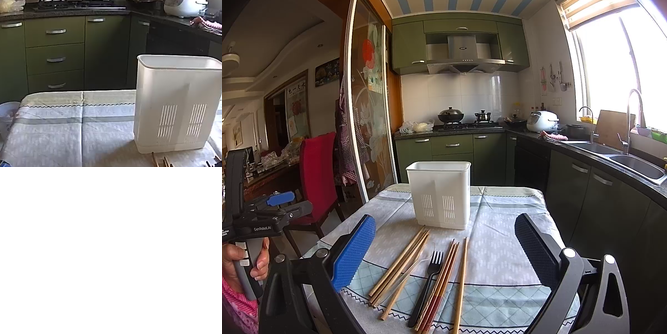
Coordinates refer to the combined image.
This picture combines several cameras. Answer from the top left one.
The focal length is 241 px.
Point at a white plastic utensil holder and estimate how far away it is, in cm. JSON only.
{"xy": [178, 104], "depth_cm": 36.3}
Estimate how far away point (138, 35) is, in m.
1.86
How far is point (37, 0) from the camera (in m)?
1.97
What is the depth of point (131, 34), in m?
1.96
